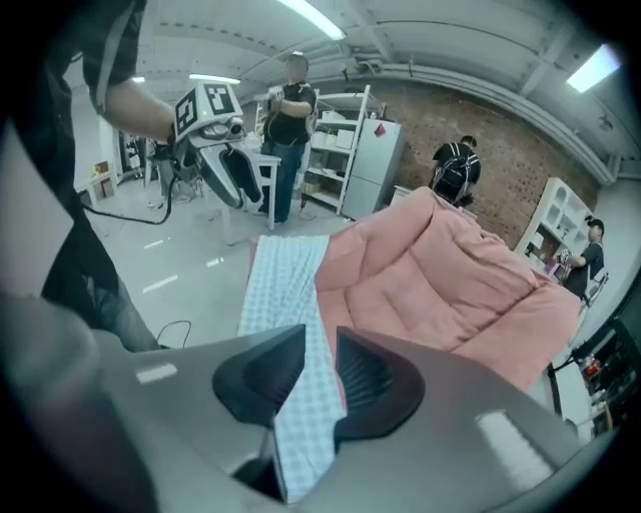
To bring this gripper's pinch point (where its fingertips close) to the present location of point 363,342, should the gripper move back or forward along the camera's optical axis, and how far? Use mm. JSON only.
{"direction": "back", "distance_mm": 24}

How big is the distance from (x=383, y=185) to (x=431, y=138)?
1145 mm

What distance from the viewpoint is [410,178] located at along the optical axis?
2.124 meters

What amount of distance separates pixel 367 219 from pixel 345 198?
1958 mm

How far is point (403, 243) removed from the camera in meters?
0.503

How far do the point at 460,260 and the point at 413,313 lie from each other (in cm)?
20.8

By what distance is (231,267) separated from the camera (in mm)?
1143

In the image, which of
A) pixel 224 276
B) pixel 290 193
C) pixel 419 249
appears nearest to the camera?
pixel 419 249

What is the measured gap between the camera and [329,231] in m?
1.973

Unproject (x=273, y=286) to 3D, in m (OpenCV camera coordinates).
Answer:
(-0.135, 0.093, 0.379)

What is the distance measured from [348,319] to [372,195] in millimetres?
1970

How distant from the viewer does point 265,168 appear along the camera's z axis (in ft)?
4.668

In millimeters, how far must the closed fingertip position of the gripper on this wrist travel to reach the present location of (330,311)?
438

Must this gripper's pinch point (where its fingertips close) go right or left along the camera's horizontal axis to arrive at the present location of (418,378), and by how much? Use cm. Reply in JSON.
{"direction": "right", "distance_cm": 4.3}

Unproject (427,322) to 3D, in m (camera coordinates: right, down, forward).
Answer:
(0.288, 0.201, 0.352)

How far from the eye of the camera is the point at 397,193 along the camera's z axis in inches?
73.80

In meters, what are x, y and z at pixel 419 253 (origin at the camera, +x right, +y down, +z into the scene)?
(0.320, 0.010, 0.462)

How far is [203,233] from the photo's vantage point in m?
1.387

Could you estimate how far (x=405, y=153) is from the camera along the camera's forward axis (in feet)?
6.609

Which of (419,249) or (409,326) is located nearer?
(409,326)

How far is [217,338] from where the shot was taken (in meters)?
0.690

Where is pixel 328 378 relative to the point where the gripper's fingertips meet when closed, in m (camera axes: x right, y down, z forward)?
(0.012, 0.174, 0.114)

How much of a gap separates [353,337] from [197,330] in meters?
1.067

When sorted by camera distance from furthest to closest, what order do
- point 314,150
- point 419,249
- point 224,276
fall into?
1. point 314,150
2. point 224,276
3. point 419,249

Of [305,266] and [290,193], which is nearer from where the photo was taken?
[305,266]

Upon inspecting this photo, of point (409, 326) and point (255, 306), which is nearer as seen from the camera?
point (255, 306)

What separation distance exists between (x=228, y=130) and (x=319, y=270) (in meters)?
0.442
